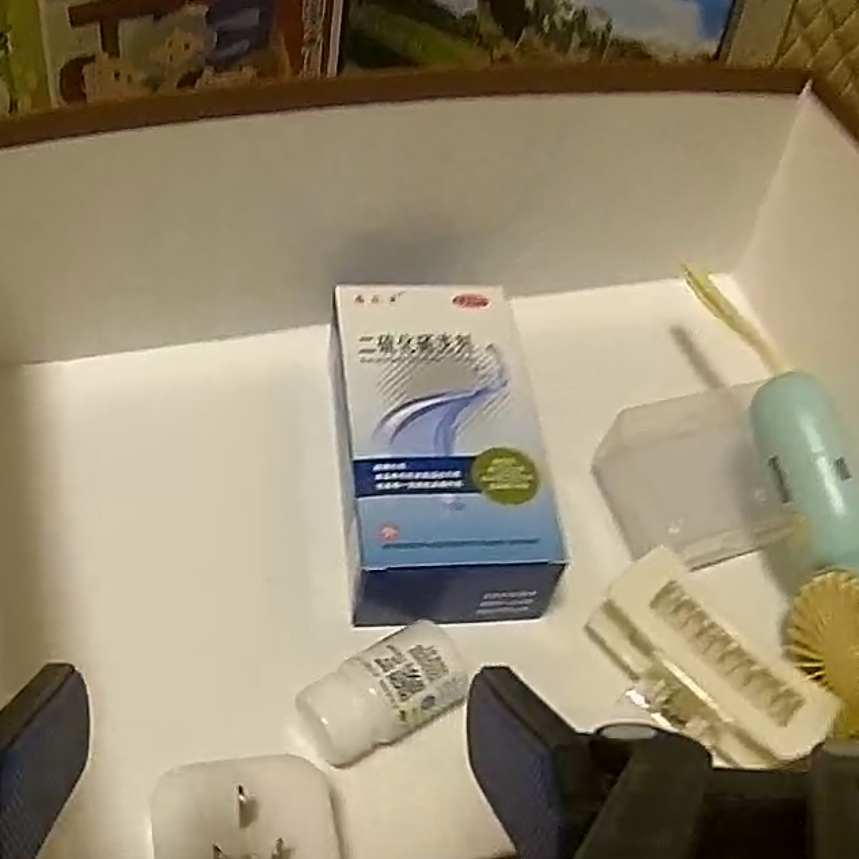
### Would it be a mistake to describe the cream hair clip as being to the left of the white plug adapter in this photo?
yes

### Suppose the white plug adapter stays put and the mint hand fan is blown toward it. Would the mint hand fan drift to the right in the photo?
no

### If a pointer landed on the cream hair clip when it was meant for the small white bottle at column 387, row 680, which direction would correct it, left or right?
left

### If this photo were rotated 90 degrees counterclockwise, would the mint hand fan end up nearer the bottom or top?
top

